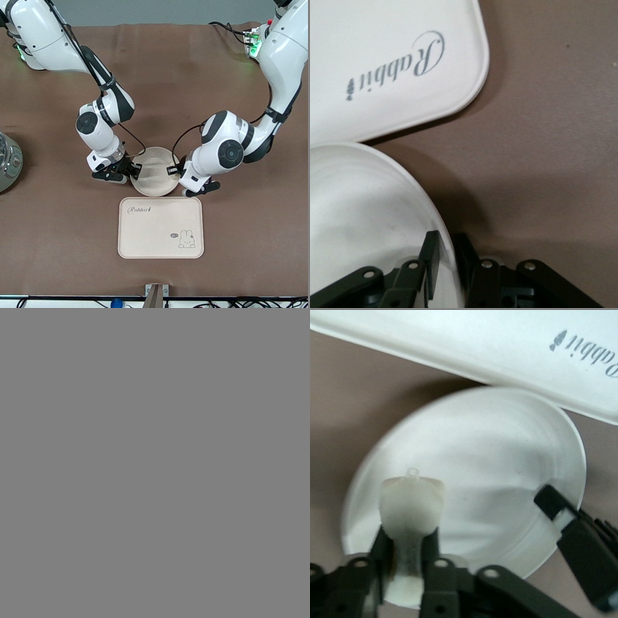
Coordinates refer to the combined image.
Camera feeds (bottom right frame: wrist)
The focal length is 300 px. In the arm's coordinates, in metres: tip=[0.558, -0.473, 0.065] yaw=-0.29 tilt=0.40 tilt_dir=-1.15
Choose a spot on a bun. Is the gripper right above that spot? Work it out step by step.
Bun: pixel (407, 527)
Going straight down, the gripper lands at: (408, 553)
Error right in the picture ≈ -0.003 m
Error up in the picture ≈ 0.036 m
Picture right, in the arm's axes = (cos(yaw), sin(yaw)) = (cos(-0.29), sin(-0.29)) = (0.958, -0.286)
Picture up, in the arm's axes = (-sin(yaw), cos(yaw)) = (0.286, 0.958)
Move = error right · picture right + error up · picture up = -0.003 · (0.958, -0.286) + 0.036 · (0.286, 0.958) = (0.007, 0.035) m
New position = tip + move = (0.558, -0.473) + (0.007, 0.035) = (0.565, -0.438) m
Length of the move = √(0.007² + 0.035²) = 0.036 m
Lined up (within 0.02 m)? 0.036 ≥ 0.02, so no
